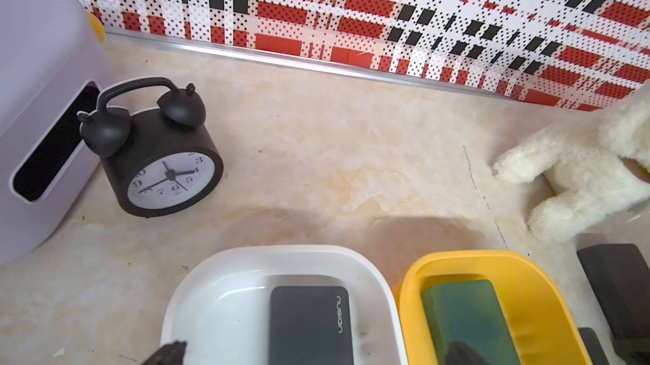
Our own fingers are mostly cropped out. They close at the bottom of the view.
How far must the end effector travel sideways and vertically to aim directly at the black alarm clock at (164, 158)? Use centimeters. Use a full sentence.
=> To aim the arm at the black alarm clock at (164, 158), jog it 11.2 cm to the left and 0.7 cm up.
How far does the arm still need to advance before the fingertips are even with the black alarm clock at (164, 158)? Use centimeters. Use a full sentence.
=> Counting only the direction the gripper points, the black alarm clock at (164, 158) is ahead of the jaw tips by 14.7 cm.
